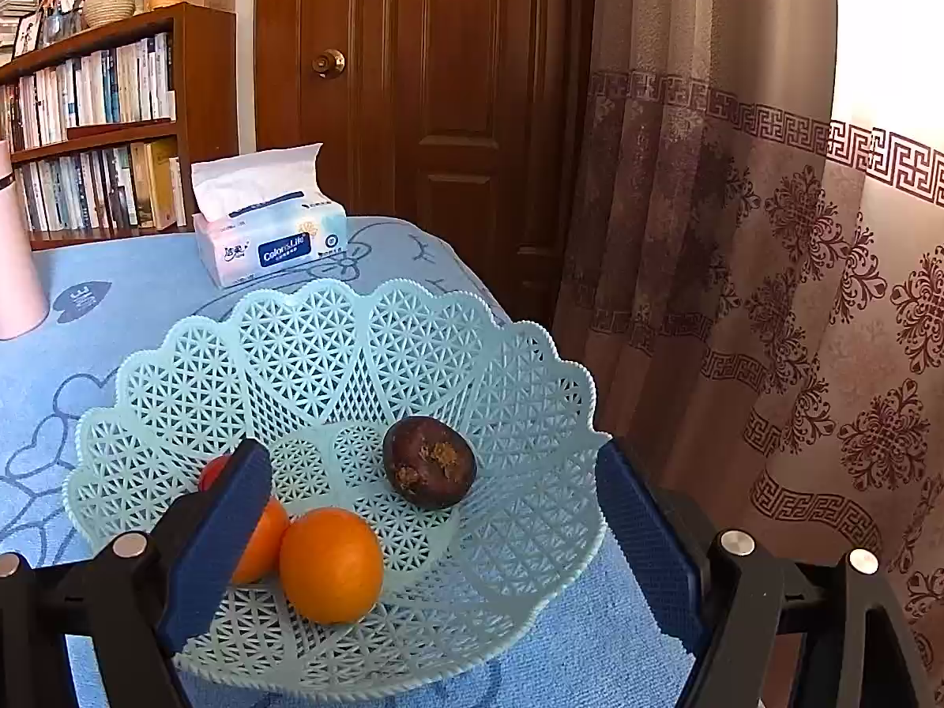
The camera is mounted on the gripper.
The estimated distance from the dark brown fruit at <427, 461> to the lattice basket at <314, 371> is 10 cm.
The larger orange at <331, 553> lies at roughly 14 cm from the camera.
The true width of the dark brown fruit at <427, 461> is 4 cm.
